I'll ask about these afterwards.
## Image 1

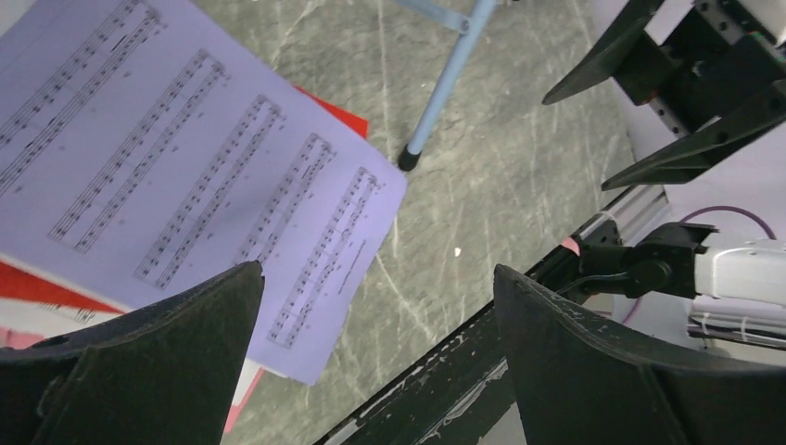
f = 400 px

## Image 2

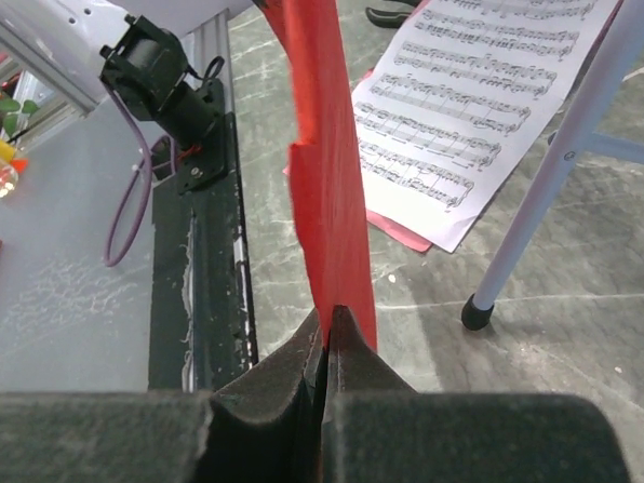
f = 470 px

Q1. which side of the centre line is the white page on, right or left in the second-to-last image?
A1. left

